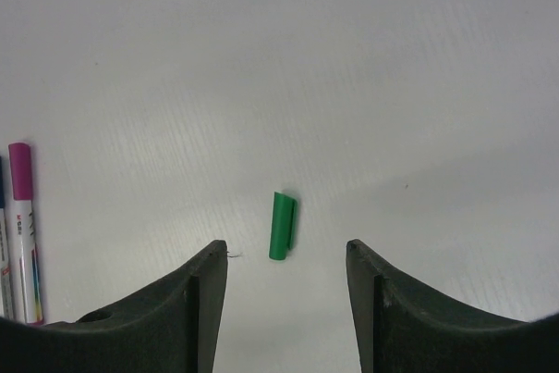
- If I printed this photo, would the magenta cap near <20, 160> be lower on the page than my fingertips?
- No.
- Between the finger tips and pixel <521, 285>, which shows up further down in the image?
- Pixel <521, 285>.
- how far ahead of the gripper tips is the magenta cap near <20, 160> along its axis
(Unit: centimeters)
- 11.2 cm.
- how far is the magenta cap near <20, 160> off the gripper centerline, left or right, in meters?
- Left 0.196 m.
